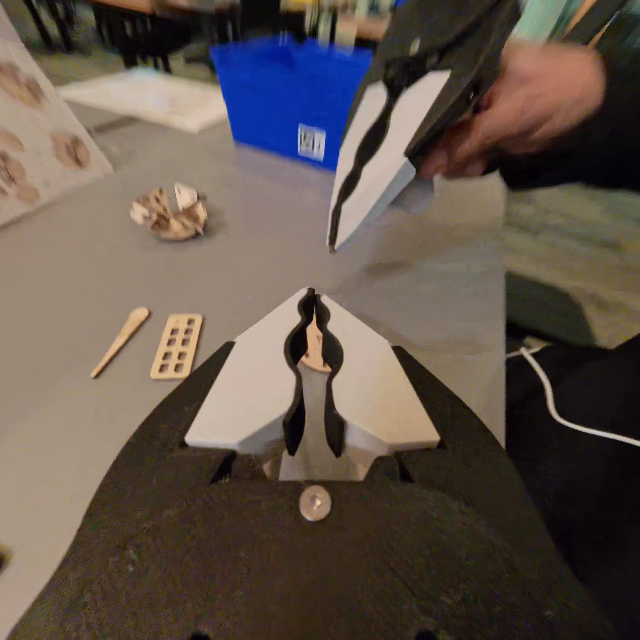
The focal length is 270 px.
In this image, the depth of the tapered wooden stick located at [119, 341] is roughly 18.9 cm.
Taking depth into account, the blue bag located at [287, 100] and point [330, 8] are 415.3 cm apart.
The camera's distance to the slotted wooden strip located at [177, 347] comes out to 19.2 cm.
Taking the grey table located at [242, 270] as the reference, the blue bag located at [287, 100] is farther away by 8.8 cm.
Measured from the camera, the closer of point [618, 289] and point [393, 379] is point [393, 379].
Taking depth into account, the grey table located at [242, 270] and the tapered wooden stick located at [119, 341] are 11.1 cm apart.
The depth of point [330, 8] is 299.3 cm.
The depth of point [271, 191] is 34.3 cm.
